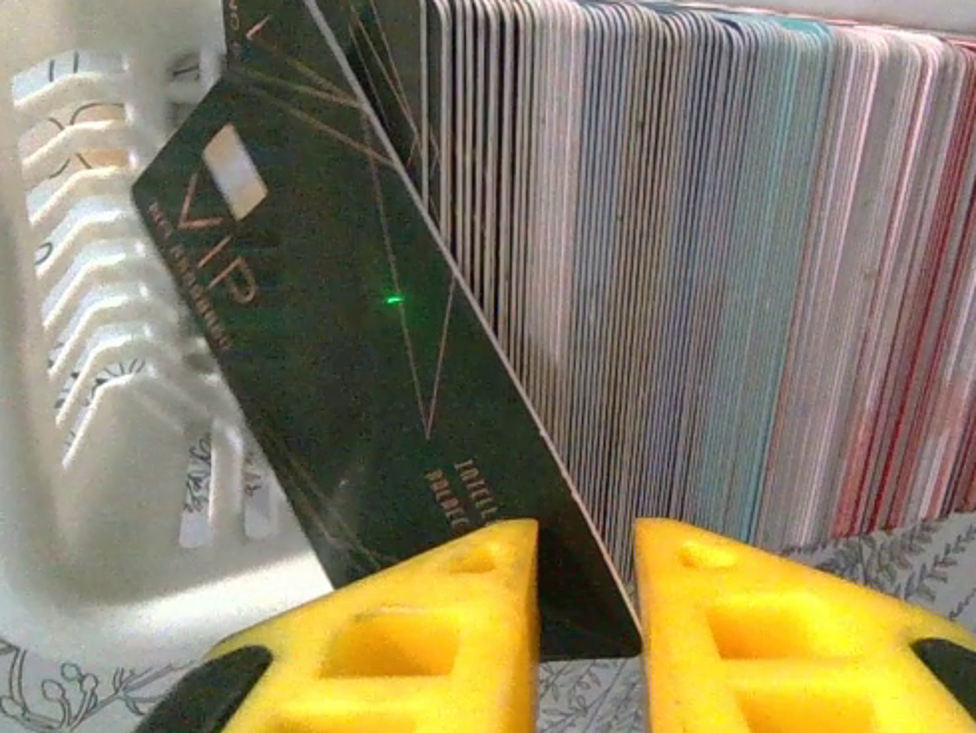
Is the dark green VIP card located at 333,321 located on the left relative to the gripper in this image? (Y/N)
Y
